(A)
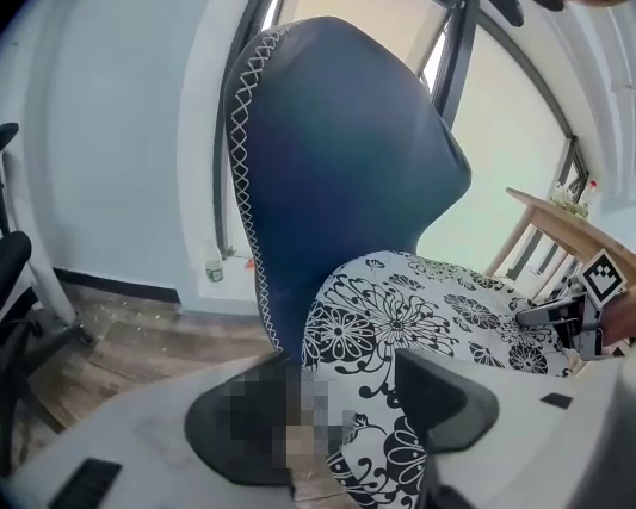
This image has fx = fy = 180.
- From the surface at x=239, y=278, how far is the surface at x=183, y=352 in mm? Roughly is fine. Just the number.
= 362
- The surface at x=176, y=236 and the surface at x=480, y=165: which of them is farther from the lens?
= surface at x=480, y=165
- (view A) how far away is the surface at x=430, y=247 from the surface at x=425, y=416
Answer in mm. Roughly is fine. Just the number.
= 1129
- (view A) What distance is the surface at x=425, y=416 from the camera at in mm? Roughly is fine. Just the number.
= 52
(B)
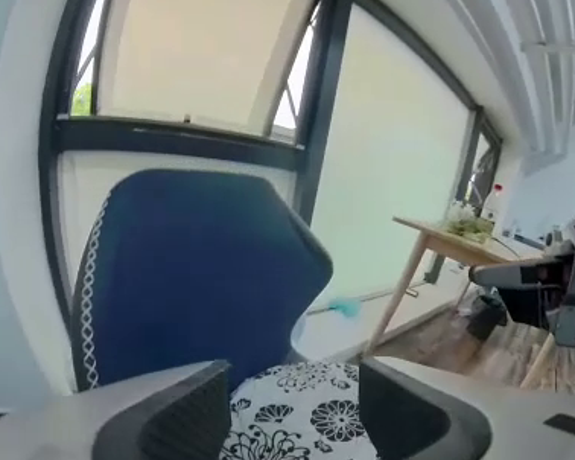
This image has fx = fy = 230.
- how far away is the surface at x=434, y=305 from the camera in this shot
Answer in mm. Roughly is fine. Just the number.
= 1588
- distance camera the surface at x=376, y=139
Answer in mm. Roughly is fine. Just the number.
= 1110
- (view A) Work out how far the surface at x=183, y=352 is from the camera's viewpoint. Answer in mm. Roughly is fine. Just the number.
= 518
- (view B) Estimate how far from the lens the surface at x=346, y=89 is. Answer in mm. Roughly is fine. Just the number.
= 927
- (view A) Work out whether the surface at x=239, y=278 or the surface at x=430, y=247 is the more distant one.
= surface at x=430, y=247
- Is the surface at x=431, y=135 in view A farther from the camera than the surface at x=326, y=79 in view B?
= no
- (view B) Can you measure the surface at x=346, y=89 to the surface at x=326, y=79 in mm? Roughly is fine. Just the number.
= 170
